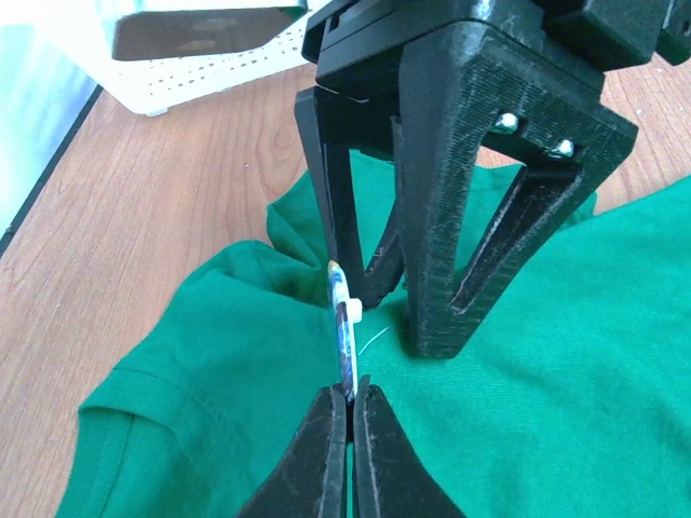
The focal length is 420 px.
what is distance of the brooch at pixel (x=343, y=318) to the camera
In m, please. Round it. 0.09 m.
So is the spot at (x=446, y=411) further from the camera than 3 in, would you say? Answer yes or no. Yes.
